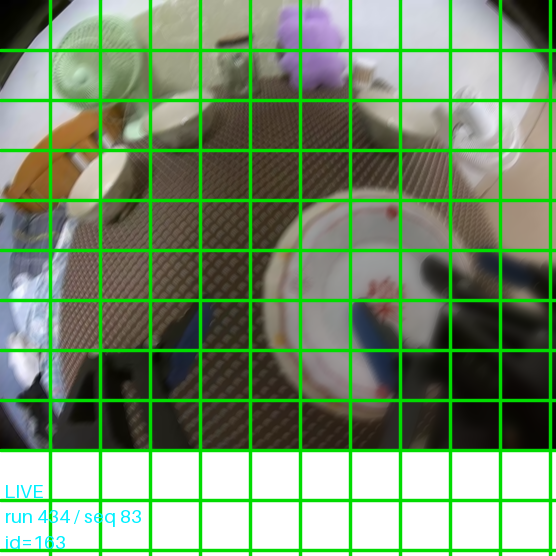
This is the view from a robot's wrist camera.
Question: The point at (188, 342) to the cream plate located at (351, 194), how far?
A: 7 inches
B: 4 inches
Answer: A

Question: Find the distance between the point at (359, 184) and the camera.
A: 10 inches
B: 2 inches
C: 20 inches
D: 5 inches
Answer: A

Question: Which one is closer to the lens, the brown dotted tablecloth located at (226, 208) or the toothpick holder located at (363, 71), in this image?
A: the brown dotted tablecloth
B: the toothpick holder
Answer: A

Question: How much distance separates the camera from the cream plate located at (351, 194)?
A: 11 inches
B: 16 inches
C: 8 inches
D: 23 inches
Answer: C

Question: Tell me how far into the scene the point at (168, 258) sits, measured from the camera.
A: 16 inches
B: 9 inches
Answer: B

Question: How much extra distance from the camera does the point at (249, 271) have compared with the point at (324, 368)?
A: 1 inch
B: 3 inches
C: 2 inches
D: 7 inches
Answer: B

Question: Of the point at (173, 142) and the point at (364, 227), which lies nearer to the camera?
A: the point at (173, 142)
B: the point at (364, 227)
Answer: B

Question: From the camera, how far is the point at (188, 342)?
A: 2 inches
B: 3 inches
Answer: B

